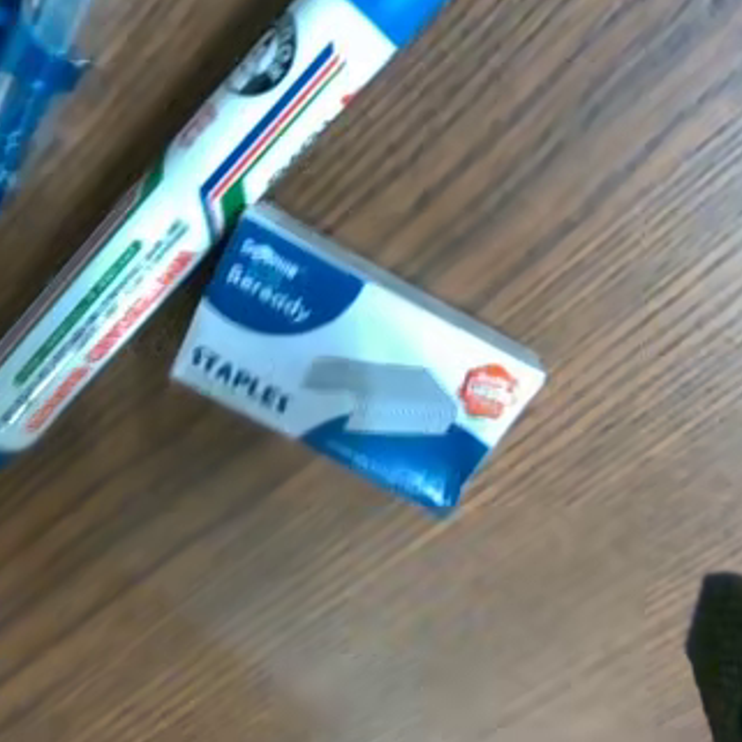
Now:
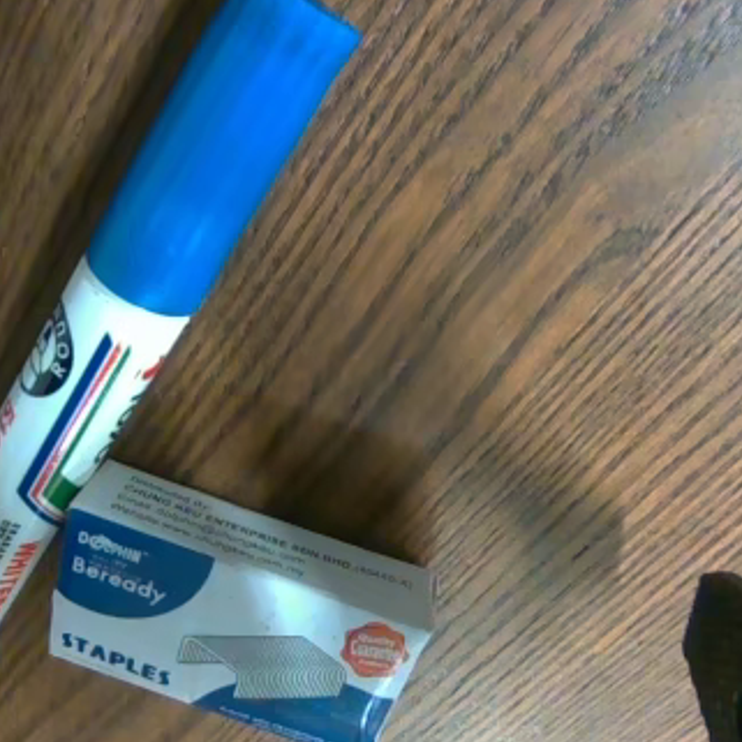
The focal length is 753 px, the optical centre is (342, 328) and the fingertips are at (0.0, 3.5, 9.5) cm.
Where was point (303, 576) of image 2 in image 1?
[439, 313]
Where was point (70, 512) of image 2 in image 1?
[239, 222]
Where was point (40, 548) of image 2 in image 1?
[194, 261]
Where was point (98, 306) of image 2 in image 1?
[331, 14]
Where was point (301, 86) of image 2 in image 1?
out of view
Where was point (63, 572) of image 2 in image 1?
[217, 281]
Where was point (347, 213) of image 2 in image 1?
out of view
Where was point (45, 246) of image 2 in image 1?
out of view
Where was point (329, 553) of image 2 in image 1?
[452, 311]
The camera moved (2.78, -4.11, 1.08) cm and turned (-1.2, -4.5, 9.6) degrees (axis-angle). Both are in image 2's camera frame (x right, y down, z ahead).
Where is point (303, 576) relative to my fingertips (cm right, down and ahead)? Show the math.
Same point in image 1: (439, 313)
Lens distortion: small
Without the rotation = (439, 313) rotated by (1.2, 4.5, -9.6) degrees = (494, 276)
Shift in y = 276 − 576 = -300 px
Pixels from centre = 276 − 328 = -52 px
Depth = (focal length × move down − pixels from centre × move ahead) / shift = (753 × (-4.11) − (-52) × 1.08) / (-300) = (-3094.83 − (-56.16)) / (-300) = -3038.67 / (-300) = 10.1 cm
Right of the camera = (x − centre x) × depth / focal length = (303 − 342) × 10.1 / 753 = -0.5 cm
Down from the camera = (y − centre y) × depth / focal length = (576 − 328) × 10.1 / 753 = 3.3 cm
From the fingertips = (right, down, depth) − fingertips = (-0.5, 3.3, 10.1) − (0.0, 3.5, 9.5) = (-0.5, -0.2, 0.6) cm
Is that point where the fingertips would close? maybe
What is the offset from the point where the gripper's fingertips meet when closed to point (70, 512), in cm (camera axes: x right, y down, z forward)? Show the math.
Same point in image 1: (239, 222)
Lens distortion: small
Without the rotation = (239, 222) rotated by (1.2, 4.5, -9.6) degrees = (281, 221)
Shift in y = 221 − 512 = -291 px
Pixels from centre = 221 − 328 = -107 px
Depth = (focal length × move down − pixels from centre × move ahead) / shift = (753 × (-4.11) − (-107) × 1.08) / (-291) = (-3094.83 − (-115.56)) / (-291) = -2979.27 / (-291) = 10.2 cm
Right of the camera = (x − centre x) × depth / focal length = (70 − 342) × 10.2 / 753 = -3.7 cm
Down from the camera = (y − centre y) × depth / focal length = (512 − 328) × 10.2 / 753 = 2.5 cm
From the fingertips = (right, down, depth) − fingertips = (-3.7, 2.5, 10.2) − (0.0, 3.5, 9.5) = (-3.7, -1.0, 0.7) cm
Is that point where the fingertips would close? maybe
